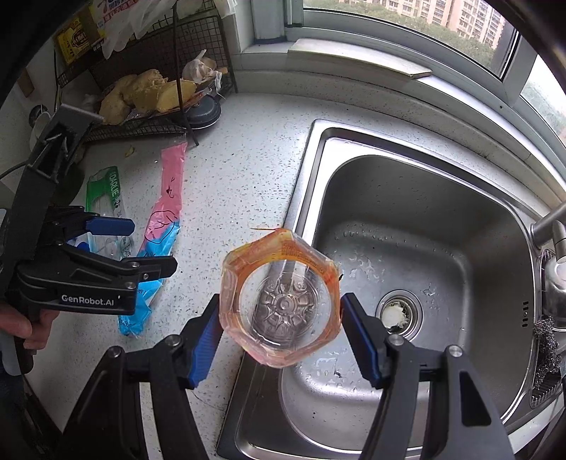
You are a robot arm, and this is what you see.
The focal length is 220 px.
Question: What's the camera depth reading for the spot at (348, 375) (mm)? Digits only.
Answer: 289

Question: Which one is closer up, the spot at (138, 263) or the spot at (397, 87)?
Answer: spot at (138, 263)

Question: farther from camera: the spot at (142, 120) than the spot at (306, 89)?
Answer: No

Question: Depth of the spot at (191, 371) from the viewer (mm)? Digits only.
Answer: 60

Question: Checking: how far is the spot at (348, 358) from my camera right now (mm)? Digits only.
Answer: 304

